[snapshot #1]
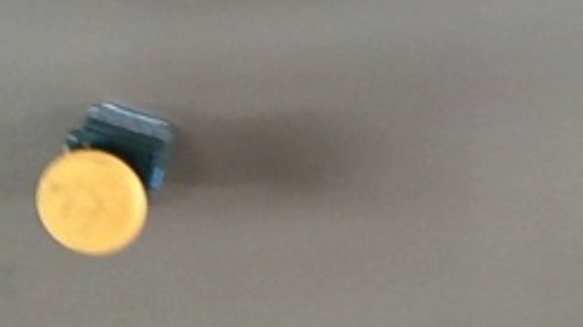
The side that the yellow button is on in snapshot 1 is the left.
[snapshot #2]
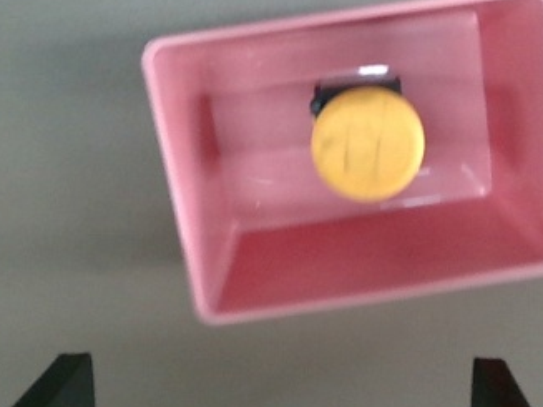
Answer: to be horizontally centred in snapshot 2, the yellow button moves left.
